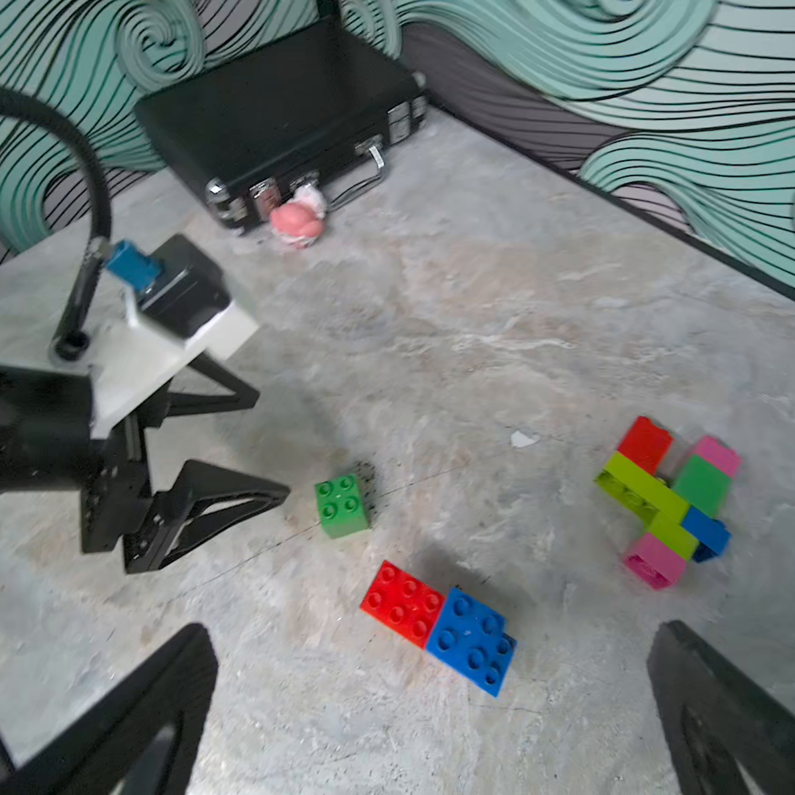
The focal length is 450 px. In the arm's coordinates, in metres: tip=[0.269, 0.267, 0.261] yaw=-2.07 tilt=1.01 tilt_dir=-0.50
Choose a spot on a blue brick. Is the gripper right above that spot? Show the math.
Blue brick: at (470, 644)
Going straight down, the gripper lands at: (419, 672)
Offset right in the image ≈ 0.027 m
Offset up in the image ≈ 0.011 m
Image right, in the arm's axes = (cos(yaw), sin(yaw)) = (cos(-2.07), sin(-2.07)) = (-0.479, -0.878)
Image up, in the arm's axes = (-sin(yaw), cos(yaw)) = (0.878, -0.479)
Move = offset right × image right + offset up × image up = 0.027 × (-0.479, -0.878) + 0.011 × (0.878, -0.479) = (-0.003, -0.029) m
Target = tip + move = (0.269, 0.267) + (-0.003, -0.029) = (0.266, 0.238) m
Distance to move = √((-0.003)² + (-0.029)²) = 0.029 m
Lined up (within 0.02 m)? 0.029 ≥ 0.02, so no
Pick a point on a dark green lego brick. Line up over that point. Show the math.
Dark green lego brick: at (341, 511)
Going straight down, the gripper lands at: (419, 672)
Offset right in the image ≈ -0.061 m
Offset up in the image ≈ 0.098 m
Image right, in the arm's axes = (cos(yaw), sin(yaw)) = (cos(-2.07), sin(-2.07)) = (-0.479, -0.878)
Image up, in the arm's axes = (-sin(yaw), cos(yaw)) = (0.878, -0.479)
Move = offset right × image right + offset up × image up = -0.061 × (-0.479, -0.878) + 0.098 × (0.878, -0.479) = (0.115, 0.007) m
Target = tip + move = (0.269, 0.267) + (0.115, 0.007) = (0.384, 0.274) m
Distance to move = √(0.115² + 0.007²) = 0.115 m
Lined up before the move (within 0.02 m)? 0.115 ≥ 0.02, so no
